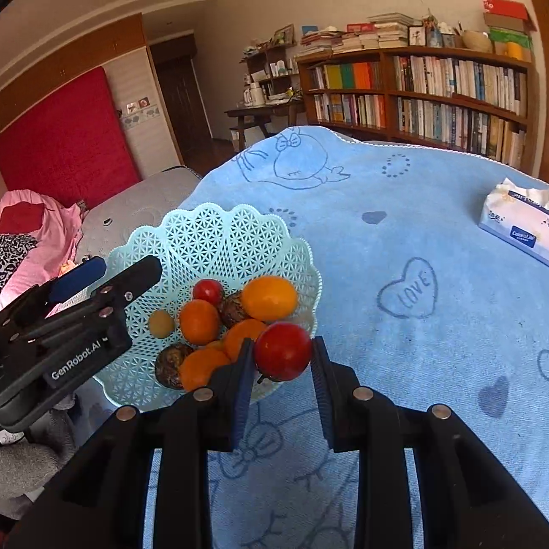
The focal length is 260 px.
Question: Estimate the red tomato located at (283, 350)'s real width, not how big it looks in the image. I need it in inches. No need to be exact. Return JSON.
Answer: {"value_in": 1}

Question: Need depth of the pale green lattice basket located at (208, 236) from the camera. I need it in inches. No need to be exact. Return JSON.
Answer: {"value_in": 10}

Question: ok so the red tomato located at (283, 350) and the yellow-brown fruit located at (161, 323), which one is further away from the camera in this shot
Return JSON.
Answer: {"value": "yellow-brown fruit"}

